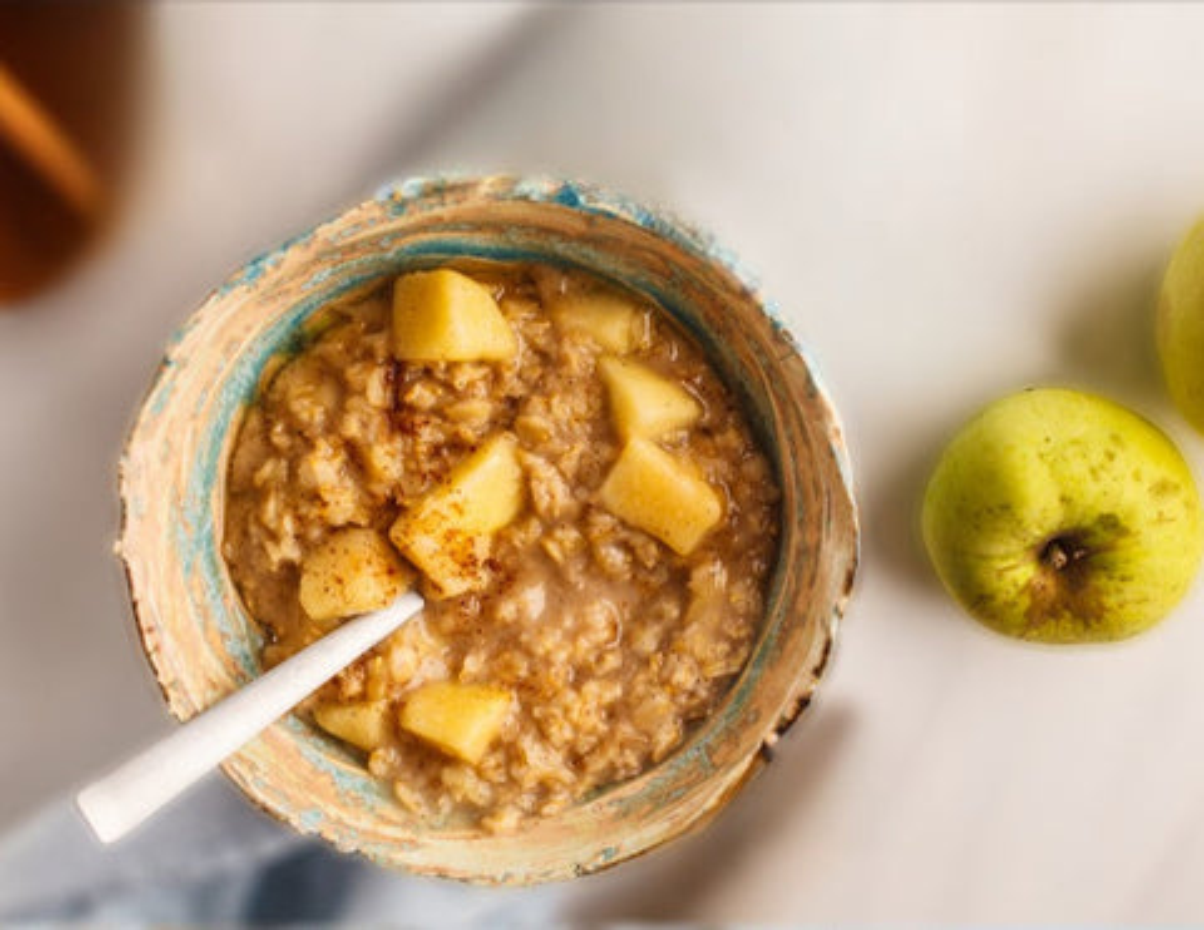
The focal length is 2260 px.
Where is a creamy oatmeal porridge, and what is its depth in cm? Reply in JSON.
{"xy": [505, 535], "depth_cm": 51.6}
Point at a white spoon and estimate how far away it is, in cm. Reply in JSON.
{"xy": [229, 725], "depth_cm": 47.7}
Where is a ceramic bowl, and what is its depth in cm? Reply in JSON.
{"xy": [274, 324], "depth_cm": 52.9}
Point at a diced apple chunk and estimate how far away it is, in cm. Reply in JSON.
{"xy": [462, 517], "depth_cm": 50.8}
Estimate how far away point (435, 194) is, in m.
0.490
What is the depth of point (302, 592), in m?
0.515
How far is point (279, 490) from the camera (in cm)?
51.9
